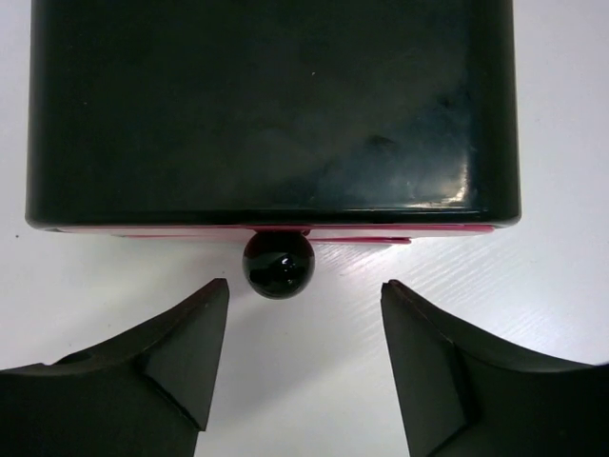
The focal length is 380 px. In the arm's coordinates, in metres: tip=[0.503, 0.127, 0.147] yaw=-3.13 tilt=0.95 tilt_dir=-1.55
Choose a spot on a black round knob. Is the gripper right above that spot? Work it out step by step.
Black round knob: pixel (278, 266)
Spot straight below the gripper: (304, 286)
Gap right in the image ≈ -0.010 m
Gap up in the image ≈ 0.008 m
Image right, in the arm's axes = (cos(yaw), sin(yaw)) = (cos(-3.13), sin(-3.13)) = (-1.000, -0.012)
Image up, in the arm's axes = (-sin(yaw), cos(yaw)) = (0.012, -1.000)
Move = gap right × image right + gap up × image up = -0.010 × (-1.000, -0.012) + 0.008 × (0.012, -1.000) = (0.010, -0.008) m
Goal = tip + move = (0.503, 0.127) + (0.010, -0.008) = (0.513, 0.119) m
Distance to move = √(0.010² + (-0.008)²) = 0.013 m
Lined up (within 0.02 m)? 0.013 < 0.02, so yes
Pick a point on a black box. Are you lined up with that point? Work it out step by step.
Black box: pixel (277, 106)
Spot straight below the gripper: (304, 286)
Gap right in the image ≈ -0.008 m
Gap up in the image ≈ 0.063 m
Image right, in the arm's axes = (cos(yaw), sin(yaw)) = (cos(-3.13), sin(-3.13)) = (-1.000, -0.012)
Image up, in the arm's axes = (-sin(yaw), cos(yaw)) = (0.012, -1.000)
Move = gap right × image right + gap up × image up = -0.008 × (-1.000, -0.012) + 0.063 × (0.012, -1.000) = (0.009, -0.063) m
Goal = tip + move = (0.503, 0.127) + (0.009, -0.063) = (0.512, 0.064) m
Distance to move = √(0.009² + (-0.063)²) = 0.064 m
Lined up (within 0.02 m)? 0.064 ≥ 0.02, so no
